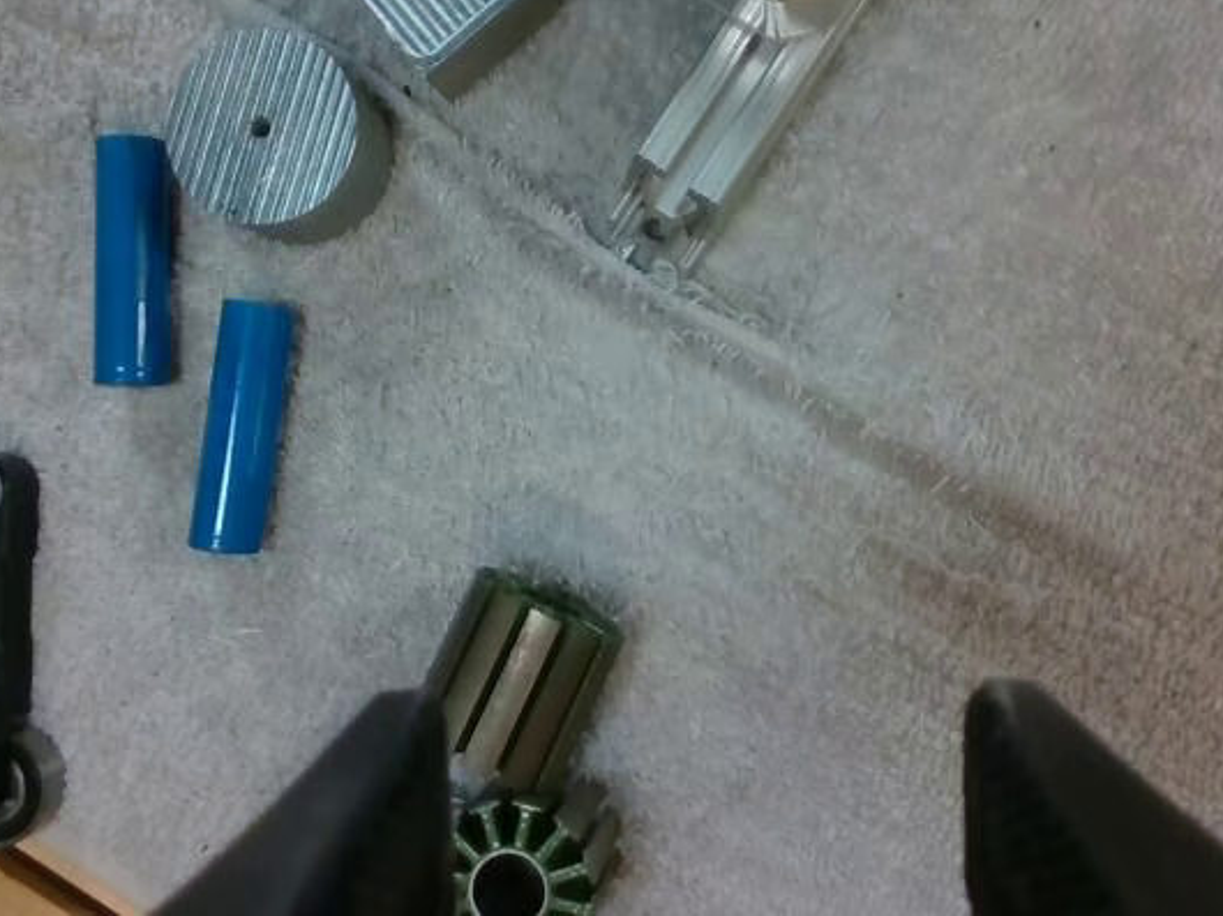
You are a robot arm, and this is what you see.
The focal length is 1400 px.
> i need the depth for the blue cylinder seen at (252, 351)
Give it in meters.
Maybe 0.351 meters.
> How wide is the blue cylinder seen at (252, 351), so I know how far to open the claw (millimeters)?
Close to 18 millimeters.
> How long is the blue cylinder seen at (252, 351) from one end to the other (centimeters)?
That's around 6.2 centimeters.
